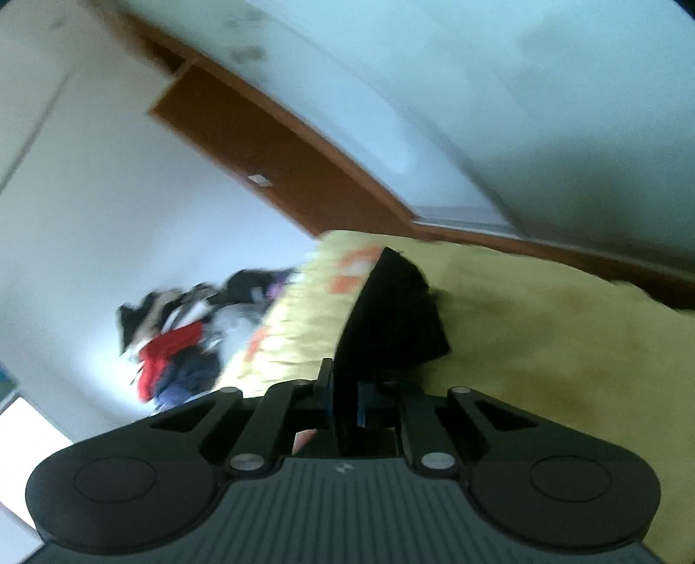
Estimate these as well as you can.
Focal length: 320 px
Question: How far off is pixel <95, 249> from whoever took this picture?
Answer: ~2.12 m.

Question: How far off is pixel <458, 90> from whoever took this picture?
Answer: ~0.45 m.

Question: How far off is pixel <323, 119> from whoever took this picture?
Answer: ~1.10 m.

